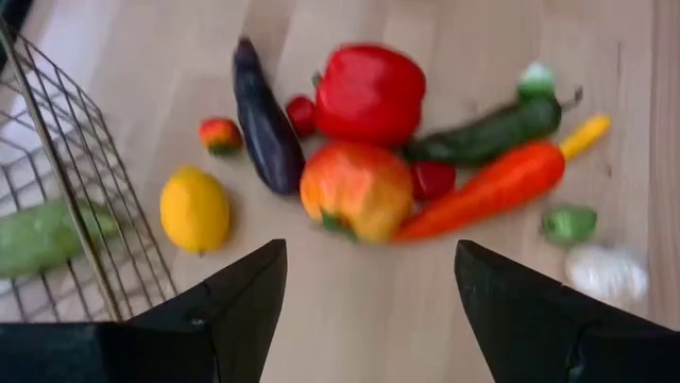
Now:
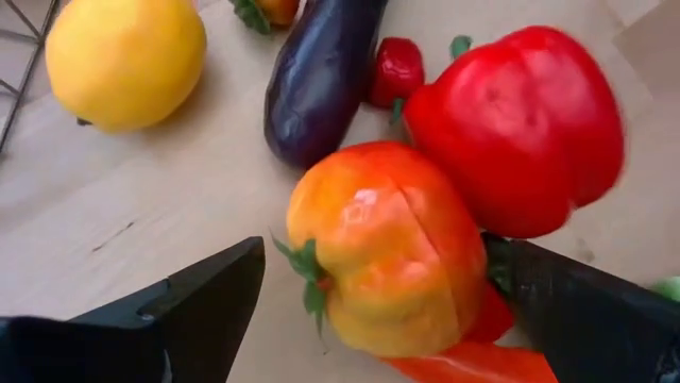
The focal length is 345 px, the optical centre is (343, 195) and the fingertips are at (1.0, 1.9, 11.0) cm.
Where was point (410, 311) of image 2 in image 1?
[374, 198]
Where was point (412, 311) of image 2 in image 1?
[375, 198]
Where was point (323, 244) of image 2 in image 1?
[326, 206]
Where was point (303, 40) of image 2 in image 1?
[252, 138]
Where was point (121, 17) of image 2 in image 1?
[184, 198]
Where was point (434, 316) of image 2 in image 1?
[386, 192]
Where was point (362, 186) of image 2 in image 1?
[320, 174]
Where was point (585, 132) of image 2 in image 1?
[389, 74]
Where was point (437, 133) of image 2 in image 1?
[335, 125]
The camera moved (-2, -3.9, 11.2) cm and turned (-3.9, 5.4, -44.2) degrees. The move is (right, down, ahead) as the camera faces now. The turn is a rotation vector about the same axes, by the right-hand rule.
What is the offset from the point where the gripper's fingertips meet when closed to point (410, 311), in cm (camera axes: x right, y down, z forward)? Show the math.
In image 1: (374, 198)
Lens distortion: small
With the camera's turn undone = (374, 198) rotated by (3.9, -5.4, 44.2) degrees = (342, 186)
Disparity in y = 186 - 311 = -125 px
Pixels from centre = 186 - 195 = -9 px
Depth = (focal length × move down - pixels from centre × move ahead) / disparity = (345 × (-3.9) - (-9) × 11.2) / (-125) = (-1345.5 - (-100.8)) / (-125) = -1244.7 / (-125) = 10.0 cm
Right of the camera = (x - centre x) × depth / focal length = (410 - 343) × 10.0 / 345 = 1.9 cm
Down from the camera = (y - centre y) × depth / focal length = (311 - 195) × 10.0 / 345 = 3.4 cm
From the fingertips = (right, down, depth) - fingertips = (1.9, 3.4, 10.0) - (1.0, 1.9, 11.0) = (0.9, 1.5, -1.0) cm
If I closed now, would that point be between the fingertips? maybe
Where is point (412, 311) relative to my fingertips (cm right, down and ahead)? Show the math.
In image 1: (375, 198)
Lens distortion: small
With the camera's turn undone = (375, 198) rotated by (3.9, -5.4, 44.2) degrees = (343, 186)
Disparity in y = 186 - 311 = -125 px
Pixels from centre = 186 - 195 = -9 px
Depth = (focal length × move down - pixels from centre × move ahead) / disparity = (345 × (-3.9) - (-9) × 11.2) / (-125) = (-1345.5 - (-100.8)) / (-125) = -1244.7 / (-125) = 10.0 cm
Right of the camera = (x - centre x) × depth / focal length = (412 - 343) × 10.0 / 345 = 2.0 cm
Down from the camera = (y - centre y) × depth / focal length = (311 - 195) × 10.0 / 345 = 3.4 cm
From the fingertips = (right, down, depth) - fingertips = (2.0, 3.4, 10.0) - (1.0, 1.9, 11.0) = (1.0, 1.5, -1.0) cm
If I closed now, would that point be between the fingertips? maybe
